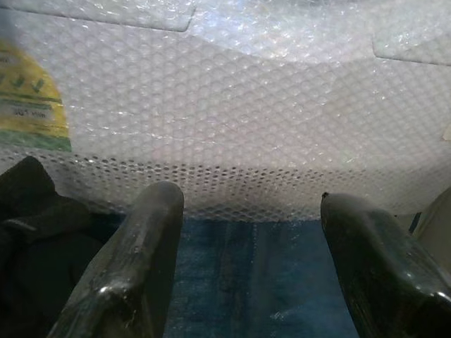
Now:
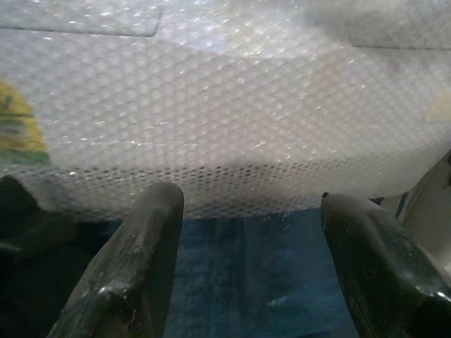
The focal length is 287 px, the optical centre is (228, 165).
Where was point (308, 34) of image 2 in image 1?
[333, 42]
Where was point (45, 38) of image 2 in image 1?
[82, 26]
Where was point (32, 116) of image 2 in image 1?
[60, 101]
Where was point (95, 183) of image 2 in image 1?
[111, 173]
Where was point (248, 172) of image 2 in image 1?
[262, 175]
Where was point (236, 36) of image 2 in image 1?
[263, 37]
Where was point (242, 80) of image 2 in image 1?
[266, 82]
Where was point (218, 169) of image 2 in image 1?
[233, 169]
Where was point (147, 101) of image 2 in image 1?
[172, 94]
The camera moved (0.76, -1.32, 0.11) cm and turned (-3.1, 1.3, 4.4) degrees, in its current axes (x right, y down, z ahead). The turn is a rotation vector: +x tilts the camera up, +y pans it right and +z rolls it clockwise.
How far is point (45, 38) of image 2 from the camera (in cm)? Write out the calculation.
In image 1: (82, 26)
Lens distortion: small
Without the rotation = (82, 26) rotated by (3.1, -1.3, -4.4) degrees = (58, 17)
Disparity in y = 17 - 38 = -21 px
Pixels from centre = 17 - 165 = -148 px
Depth = (focal length × move down - pixels from centre × move ahead) / disparity = (287 × (-1.32) - (-148) × 0.11) / (-21) = (-378.84 - (-16.28)) / (-21) = -362.56 / (-21) = 17.3 cm
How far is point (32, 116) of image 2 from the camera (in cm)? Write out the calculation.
In image 1: (60, 101)
Lens distortion: small
Without the rotation = (60, 101) rotated by (3.1, -1.3, -4.4) degrees = (44, 97)
Disparity in y = 97 - 116 = -19 px
Pixels from centre = 97 - 165 = -68 px
Depth = (focal length × move down - pixels from centre × move ahead) / disparity = (287 × (-1.32) - (-68) × 0.11) / (-19) = (-378.84 - (-7.48)) / (-19) = -371.36 / (-19) = 19.5 cm
